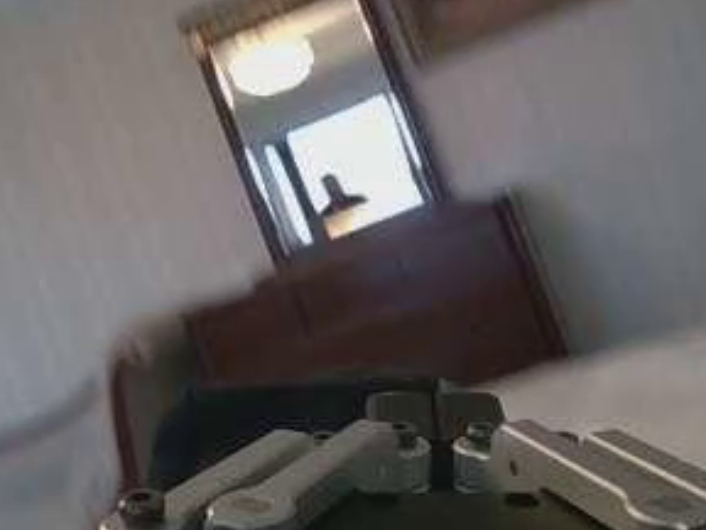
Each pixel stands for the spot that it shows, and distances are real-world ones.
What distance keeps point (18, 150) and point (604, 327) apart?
91.50 inches

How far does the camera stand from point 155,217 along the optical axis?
12.100 feet

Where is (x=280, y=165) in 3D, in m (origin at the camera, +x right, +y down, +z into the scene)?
(-0.265, -0.369, 3.538)

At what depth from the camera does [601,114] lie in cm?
329.5

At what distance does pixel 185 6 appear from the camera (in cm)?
356.0

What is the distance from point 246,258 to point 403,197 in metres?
0.642

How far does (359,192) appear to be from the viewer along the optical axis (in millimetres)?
3497

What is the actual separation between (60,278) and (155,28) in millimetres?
1045

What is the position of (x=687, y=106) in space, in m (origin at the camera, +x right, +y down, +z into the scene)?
(1.148, -0.542, 3.230)

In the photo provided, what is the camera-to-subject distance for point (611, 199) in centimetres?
332.3

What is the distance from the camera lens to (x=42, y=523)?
3.234 meters

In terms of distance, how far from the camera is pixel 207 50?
3521mm

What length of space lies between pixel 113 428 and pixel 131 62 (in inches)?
55.49

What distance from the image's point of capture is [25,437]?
12.564 feet

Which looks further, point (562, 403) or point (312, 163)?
point (312, 163)

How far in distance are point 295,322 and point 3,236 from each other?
4.616 ft

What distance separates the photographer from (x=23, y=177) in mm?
3782

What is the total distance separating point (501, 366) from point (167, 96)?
161.4 centimetres

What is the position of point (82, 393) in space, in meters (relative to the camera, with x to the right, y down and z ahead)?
(-1.055, 0.497, 3.831)
